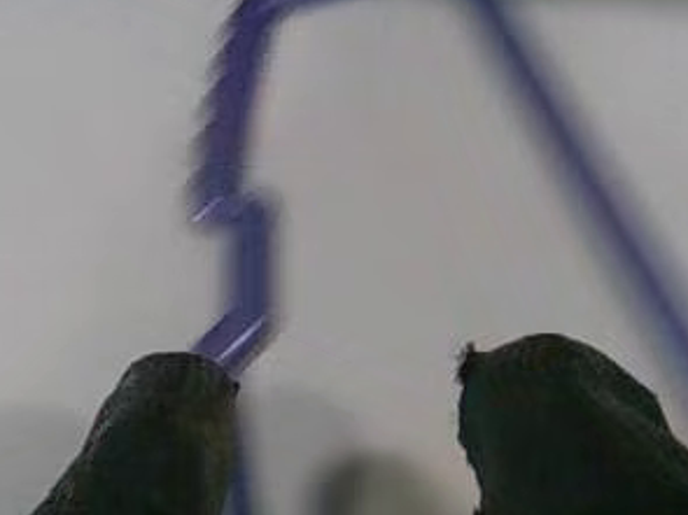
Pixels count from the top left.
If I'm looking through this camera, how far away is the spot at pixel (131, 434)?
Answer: It's roughly 0.079 meters from the lens.
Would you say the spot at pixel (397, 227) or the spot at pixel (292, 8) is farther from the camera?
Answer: Looks like the spot at pixel (292, 8).
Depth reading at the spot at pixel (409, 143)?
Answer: It's roughly 0.153 meters from the lens.
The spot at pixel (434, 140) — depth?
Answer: Roughly 0.153 meters from the viewpoint.
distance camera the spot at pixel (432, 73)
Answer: Looks like 0.159 meters.
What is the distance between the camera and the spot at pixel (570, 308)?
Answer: It's about 0.138 meters away.
